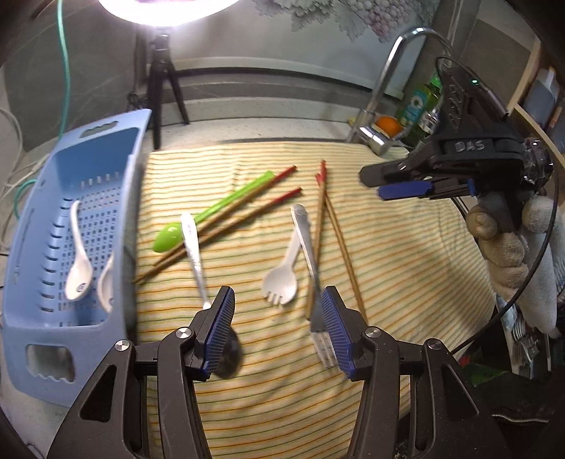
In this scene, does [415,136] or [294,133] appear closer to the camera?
[294,133]

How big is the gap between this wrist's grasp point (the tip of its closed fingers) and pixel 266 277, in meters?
0.071

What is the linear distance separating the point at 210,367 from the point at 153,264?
0.149 meters

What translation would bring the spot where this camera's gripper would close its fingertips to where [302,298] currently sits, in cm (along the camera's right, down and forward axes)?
(2.2, 2.4, 6.6)

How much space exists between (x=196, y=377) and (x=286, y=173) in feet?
0.861

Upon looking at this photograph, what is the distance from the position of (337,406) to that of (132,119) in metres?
0.428

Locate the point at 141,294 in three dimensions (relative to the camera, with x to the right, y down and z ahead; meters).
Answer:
(-0.128, 0.055, 0.168)

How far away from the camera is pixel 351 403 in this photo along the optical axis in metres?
0.142

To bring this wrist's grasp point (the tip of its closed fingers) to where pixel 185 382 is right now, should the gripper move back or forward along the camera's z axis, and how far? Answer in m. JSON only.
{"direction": "back", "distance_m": 0.079}

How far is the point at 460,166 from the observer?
0.097 m

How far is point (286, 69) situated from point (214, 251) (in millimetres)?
469

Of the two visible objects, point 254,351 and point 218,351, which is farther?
point 254,351

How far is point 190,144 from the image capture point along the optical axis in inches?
13.64

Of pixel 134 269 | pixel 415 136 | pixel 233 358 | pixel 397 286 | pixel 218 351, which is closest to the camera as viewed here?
pixel 218 351

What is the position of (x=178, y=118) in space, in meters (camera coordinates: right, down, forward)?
(-0.210, -0.244, 0.373)

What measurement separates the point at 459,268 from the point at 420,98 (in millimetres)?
490

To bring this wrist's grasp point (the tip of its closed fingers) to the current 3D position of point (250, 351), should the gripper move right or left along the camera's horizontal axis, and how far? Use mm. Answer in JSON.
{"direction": "left", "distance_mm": 23}

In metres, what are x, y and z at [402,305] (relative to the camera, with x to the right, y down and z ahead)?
(0.138, 0.079, 0.205)

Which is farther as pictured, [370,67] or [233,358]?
[370,67]

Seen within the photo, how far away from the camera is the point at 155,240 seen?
0.194m

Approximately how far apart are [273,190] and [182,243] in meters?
0.127

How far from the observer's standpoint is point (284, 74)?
1.391 feet

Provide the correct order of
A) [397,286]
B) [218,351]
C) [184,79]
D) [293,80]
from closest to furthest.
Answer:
1. [218,351]
2. [397,286]
3. [184,79]
4. [293,80]

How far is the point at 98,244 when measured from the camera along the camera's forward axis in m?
0.202

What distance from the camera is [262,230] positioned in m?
0.230

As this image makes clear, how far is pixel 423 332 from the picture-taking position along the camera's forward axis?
7.48 inches

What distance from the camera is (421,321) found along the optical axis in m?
0.197
